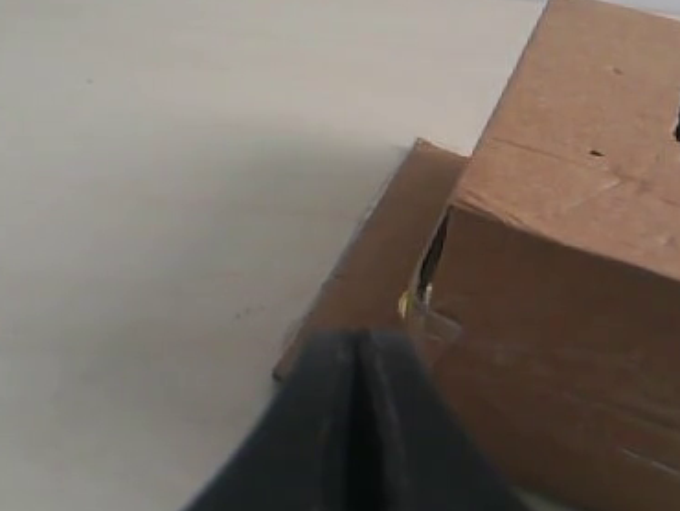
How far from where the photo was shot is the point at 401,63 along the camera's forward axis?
0.58 metres

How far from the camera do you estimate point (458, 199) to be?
28.5 cm

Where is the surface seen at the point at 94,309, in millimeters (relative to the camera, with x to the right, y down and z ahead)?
(-102, 22, 384)

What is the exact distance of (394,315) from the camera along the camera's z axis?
39.3 centimetres

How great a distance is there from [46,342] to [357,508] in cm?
29.1

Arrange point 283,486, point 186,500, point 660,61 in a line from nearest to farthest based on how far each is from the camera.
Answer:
point 283,486, point 186,500, point 660,61

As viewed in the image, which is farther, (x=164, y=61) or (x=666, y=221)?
(x=164, y=61)

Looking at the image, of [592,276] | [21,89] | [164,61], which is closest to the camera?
[592,276]

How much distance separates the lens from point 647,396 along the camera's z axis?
0.29 m

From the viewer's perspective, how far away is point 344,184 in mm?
469

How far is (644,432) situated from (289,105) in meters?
0.29

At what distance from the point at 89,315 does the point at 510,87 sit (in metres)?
0.20

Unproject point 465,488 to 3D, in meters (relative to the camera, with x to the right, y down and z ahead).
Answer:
(0.011, 0.020, 0.082)

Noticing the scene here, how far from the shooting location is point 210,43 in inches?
22.54

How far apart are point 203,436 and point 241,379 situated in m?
0.03

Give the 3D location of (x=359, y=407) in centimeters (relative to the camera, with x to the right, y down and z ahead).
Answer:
(0.2, 1.6, 9.7)

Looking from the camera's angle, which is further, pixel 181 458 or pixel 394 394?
pixel 181 458

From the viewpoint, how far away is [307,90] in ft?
1.77

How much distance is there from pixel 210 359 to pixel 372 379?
27.5 cm

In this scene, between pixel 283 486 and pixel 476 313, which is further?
pixel 476 313

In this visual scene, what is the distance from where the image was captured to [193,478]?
1.077ft

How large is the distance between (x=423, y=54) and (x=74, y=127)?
0.23 meters

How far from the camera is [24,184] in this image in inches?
17.45
